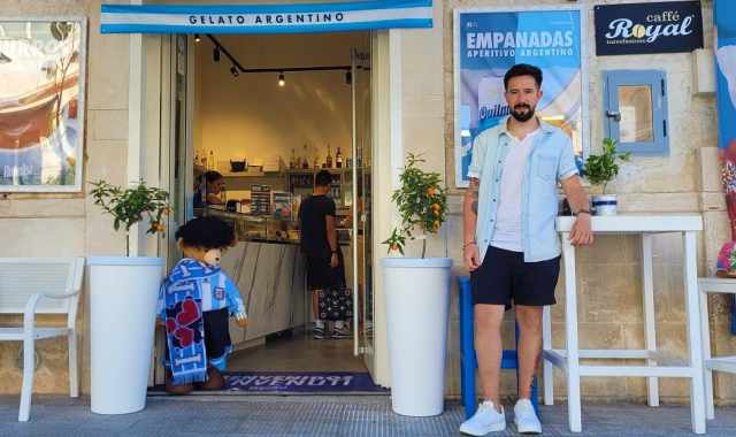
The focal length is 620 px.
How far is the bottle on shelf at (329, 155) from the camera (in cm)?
918.4
